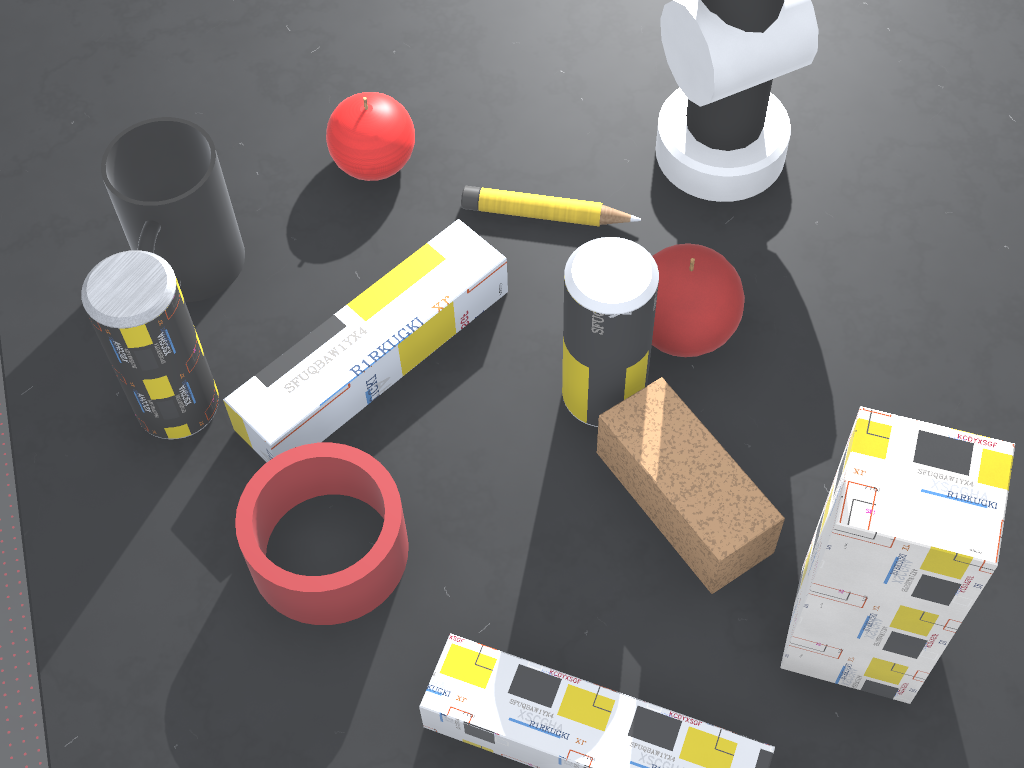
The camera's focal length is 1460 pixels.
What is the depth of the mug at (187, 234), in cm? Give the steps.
Physical size ≈ 12.3 cm
Opposite edges: (142, 121), (212, 296)
Apparent size = sqrt((212 - 142)^2 + (296 - 121)^2) = 188 px
Distance from the camera = focal length * physical size / apparent size = 1460 * 12.3 / 188 = 95.5 cm
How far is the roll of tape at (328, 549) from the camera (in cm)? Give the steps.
Physical size ≈ 10.5 cm
Opposite edges: (295, 447), (352, 619)
Apparent size = sqrt((352 - 295)^2 + (619 - 447)^2) = 181 px
Distance from the camera = focal length * physical size / apparent size = 1460 * 10.5 / 181 = 84.7 cm
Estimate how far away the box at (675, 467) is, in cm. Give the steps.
Physical size ≈ 12.3 cm
Opposite edges: (622, 401), (754, 564)
Apparent size = sqrt((754 - 622)^2 + (564 - 401)^2) = 210 px
Distance from the camera = focal length * physical size / apparent size = 1460 * 12.3 / 210 = 85.5 cm
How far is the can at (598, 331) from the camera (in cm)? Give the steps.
Physical size ≈ 5.1 cm
Opposite edges: (563, 331), (652, 332)
Apparent size = sqrt((652 - 563)^2 + (332 - 331)^2) = 89 px
Distance from the camera = focal length * physical size / apparent size = 1460 * 5.1 / 89 = 83.7 cm
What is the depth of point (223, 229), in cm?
93.7
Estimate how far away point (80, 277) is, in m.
0.983
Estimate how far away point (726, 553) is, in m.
0.815
